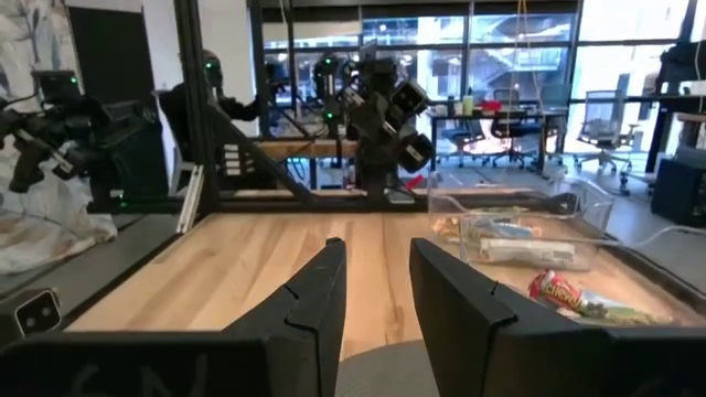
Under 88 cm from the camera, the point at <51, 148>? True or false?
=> true
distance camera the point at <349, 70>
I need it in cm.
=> 64.5
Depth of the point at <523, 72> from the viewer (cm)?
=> 435.8
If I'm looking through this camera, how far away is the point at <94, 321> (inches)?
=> 16.5
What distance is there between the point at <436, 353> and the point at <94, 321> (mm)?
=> 476
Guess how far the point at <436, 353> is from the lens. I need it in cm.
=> 8.5
